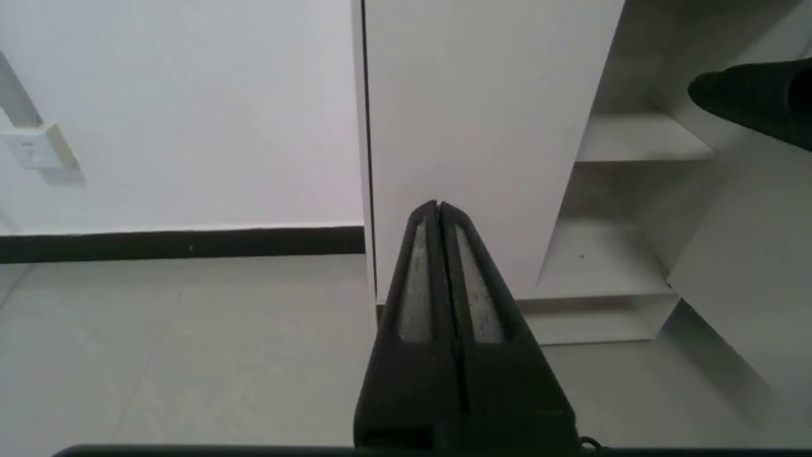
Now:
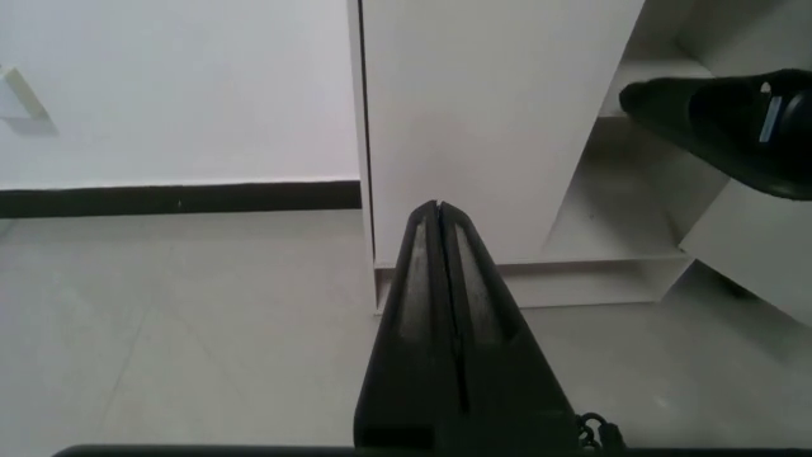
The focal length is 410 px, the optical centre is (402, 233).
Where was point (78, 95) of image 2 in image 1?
[107, 148]
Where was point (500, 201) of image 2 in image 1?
[493, 238]
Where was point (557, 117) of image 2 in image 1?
[540, 160]
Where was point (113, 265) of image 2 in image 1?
[125, 307]
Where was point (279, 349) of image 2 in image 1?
[283, 387]
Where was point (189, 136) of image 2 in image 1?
[205, 184]
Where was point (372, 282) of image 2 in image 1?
[373, 319]
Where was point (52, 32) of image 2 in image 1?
[92, 94]
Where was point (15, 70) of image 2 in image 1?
[55, 126]
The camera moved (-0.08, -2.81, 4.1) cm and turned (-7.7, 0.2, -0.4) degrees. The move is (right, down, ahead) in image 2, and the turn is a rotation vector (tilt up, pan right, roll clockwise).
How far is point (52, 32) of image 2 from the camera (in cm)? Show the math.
Match in image 1: (92, 94)
Lens distortion: small
Without the rotation = (92, 94) rotated by (7.7, -0.2, 0.4) degrees = (73, 26)
Disparity in x = 73 − 52 = 21 px
Pixels from centre = 73 − 402 = -329 px
Depth = (focal length × move right − pixels from centre × move ahead) ÷ disparity = (410 × (-0.08) − (-329) × 4.1) ÷ 21 = (-32.8 − (-1348.9)) ÷ 21 = 1316.1 ÷ 21 = 62.7 cm
